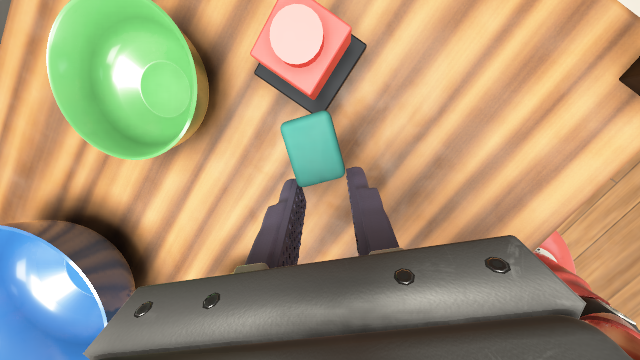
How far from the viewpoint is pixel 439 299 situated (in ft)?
0.160

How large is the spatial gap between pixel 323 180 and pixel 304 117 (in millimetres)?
37

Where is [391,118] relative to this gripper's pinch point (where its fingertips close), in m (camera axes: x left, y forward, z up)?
(-0.066, 0.072, 0.064)

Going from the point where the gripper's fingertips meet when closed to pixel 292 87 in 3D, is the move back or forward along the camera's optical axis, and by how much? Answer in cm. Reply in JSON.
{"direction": "forward", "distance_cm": 6.0}

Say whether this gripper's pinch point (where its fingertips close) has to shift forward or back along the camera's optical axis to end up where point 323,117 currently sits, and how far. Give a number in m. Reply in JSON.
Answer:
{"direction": "back", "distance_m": 0.026}

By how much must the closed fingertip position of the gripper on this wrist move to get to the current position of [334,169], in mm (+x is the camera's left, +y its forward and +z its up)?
(-5, -20, 10)

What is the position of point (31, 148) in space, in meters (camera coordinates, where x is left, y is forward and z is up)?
(0.337, 0.270, 0.037)

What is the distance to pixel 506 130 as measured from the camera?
217 mm

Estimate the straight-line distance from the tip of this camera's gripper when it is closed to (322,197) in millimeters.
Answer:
97

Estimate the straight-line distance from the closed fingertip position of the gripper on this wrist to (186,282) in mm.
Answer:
97

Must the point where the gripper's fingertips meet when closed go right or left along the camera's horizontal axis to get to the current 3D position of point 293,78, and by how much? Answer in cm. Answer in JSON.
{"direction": "left", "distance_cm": 2.3}

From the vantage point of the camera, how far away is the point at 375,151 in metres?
0.232

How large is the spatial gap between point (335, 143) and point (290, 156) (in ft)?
0.088

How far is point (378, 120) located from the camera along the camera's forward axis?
226mm

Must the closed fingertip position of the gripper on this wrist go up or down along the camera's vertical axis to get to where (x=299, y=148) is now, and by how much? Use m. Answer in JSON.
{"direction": "up", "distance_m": 0.022}

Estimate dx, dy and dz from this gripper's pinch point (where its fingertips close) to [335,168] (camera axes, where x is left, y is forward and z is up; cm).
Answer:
(-0.5, -2.1, 1.1)

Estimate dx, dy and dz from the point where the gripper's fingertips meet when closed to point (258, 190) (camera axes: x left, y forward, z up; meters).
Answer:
(0.071, 0.101, -0.008)

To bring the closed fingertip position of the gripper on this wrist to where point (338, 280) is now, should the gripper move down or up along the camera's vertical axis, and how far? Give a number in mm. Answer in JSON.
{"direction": "down", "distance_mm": 21}

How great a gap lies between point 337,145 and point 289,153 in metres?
0.028

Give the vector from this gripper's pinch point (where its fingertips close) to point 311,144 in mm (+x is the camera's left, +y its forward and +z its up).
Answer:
(8, -23, 24)
